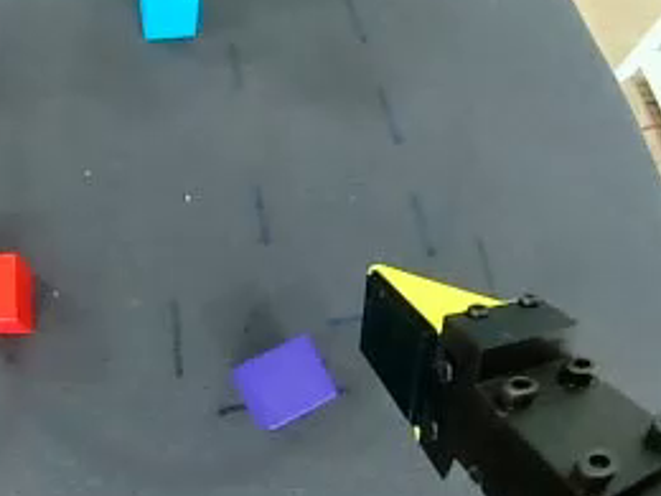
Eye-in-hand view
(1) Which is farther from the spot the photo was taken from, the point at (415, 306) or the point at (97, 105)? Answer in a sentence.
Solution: The point at (97, 105) lies farther out.
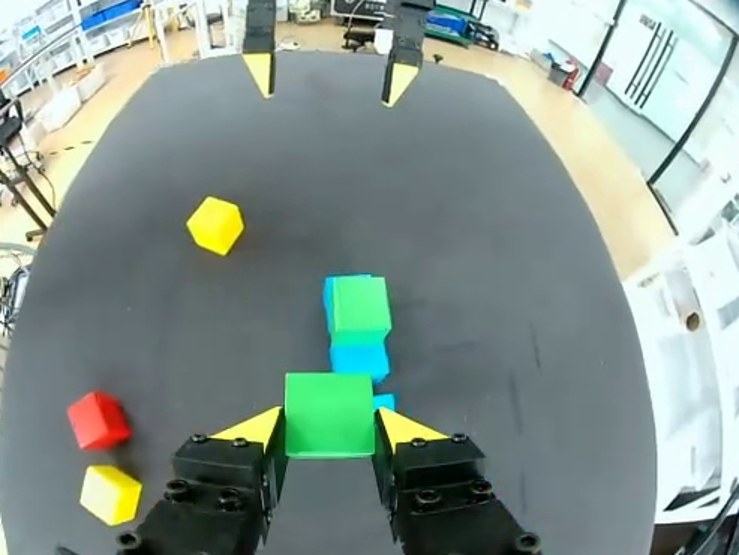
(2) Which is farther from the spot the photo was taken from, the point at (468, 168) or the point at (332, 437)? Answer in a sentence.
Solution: The point at (468, 168) lies farther out.
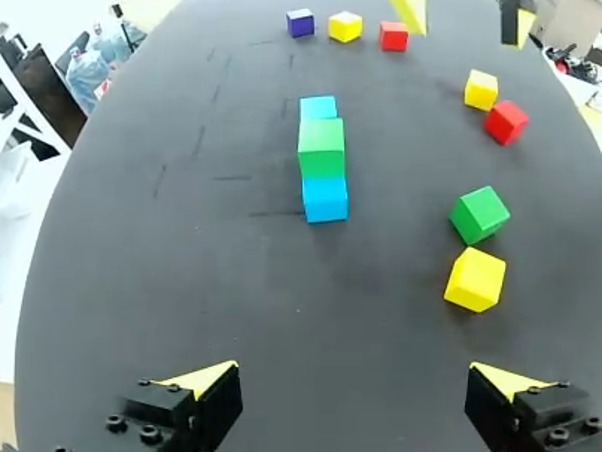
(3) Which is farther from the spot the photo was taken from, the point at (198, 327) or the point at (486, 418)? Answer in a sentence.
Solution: The point at (198, 327) lies farther out.
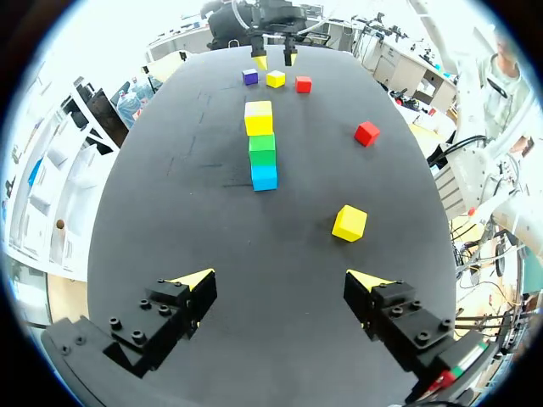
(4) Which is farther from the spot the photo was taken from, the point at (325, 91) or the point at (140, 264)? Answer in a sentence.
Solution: The point at (325, 91) lies farther out.
